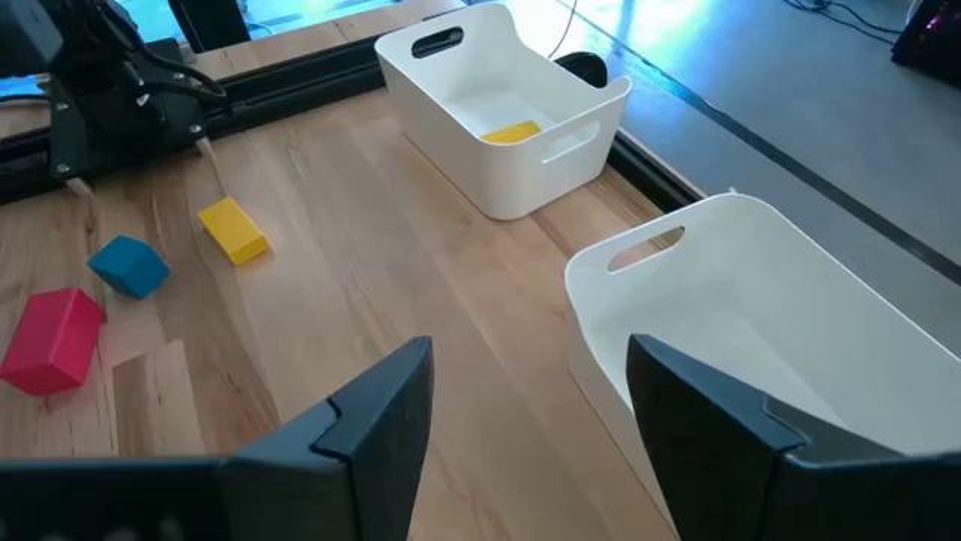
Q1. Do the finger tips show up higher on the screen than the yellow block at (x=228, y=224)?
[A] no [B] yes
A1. A

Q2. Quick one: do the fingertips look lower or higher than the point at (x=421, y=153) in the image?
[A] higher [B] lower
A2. B

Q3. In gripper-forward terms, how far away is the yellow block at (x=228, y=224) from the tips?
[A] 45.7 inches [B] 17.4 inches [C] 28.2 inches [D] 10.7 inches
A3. D

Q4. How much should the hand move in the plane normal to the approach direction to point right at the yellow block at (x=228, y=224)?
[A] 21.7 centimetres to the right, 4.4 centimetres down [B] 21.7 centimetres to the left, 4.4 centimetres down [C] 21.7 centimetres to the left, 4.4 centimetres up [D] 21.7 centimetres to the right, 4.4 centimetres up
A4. B

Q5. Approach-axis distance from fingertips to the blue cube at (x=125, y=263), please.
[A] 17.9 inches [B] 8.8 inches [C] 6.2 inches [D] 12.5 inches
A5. B

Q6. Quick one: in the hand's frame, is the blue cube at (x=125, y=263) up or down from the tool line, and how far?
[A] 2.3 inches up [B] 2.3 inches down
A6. B

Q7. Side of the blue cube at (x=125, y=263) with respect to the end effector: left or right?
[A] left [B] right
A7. A

